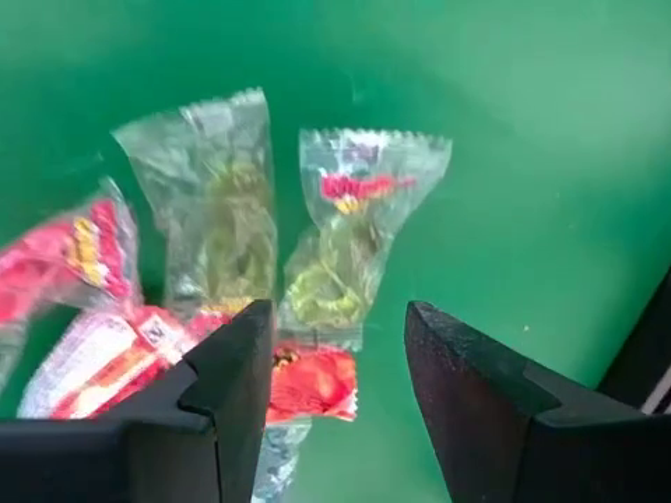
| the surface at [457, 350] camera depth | 79 millimeters |
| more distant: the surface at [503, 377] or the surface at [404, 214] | the surface at [404, 214] |
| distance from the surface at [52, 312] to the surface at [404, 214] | 110 millimeters |
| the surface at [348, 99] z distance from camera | 121 millimeters |
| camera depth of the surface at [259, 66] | 112 millimeters |
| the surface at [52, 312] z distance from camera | 133 millimeters |
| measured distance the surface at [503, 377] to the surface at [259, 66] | 90 millimeters |
